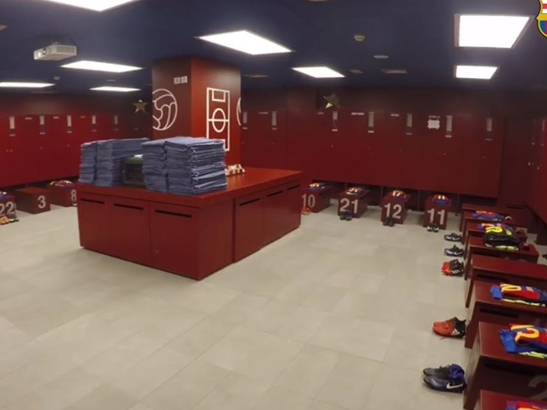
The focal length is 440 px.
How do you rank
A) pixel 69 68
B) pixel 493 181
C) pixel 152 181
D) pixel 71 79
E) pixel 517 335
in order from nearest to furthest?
pixel 517 335 → pixel 152 181 → pixel 69 68 → pixel 71 79 → pixel 493 181

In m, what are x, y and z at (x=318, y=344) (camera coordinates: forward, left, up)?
(3.79, -0.36, -1.16)

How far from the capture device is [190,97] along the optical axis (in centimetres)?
582

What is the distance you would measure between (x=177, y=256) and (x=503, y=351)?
11.0 feet

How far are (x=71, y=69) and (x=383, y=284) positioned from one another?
5.28 m

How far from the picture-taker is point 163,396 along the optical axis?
296 centimetres

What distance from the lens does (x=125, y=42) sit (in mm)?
4538

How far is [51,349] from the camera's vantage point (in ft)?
11.3

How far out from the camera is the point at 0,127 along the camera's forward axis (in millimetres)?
8977

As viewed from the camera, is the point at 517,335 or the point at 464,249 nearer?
the point at 517,335

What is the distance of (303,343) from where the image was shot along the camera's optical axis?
3.79 m

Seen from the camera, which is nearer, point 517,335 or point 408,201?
point 517,335

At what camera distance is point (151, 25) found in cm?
376

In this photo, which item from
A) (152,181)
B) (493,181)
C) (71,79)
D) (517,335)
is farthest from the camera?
(493,181)

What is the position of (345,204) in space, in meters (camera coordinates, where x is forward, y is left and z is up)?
(8.84, -1.35, 0.01)

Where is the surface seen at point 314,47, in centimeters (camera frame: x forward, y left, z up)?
(501, -44, 173)

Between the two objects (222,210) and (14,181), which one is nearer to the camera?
(222,210)

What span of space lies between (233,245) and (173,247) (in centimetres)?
84

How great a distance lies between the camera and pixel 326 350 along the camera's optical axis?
3.71 metres

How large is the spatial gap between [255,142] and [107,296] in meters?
6.69

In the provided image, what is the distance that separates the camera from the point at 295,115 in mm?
10243

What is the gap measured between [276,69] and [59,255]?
4301 mm

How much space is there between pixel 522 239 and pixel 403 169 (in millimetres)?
4346
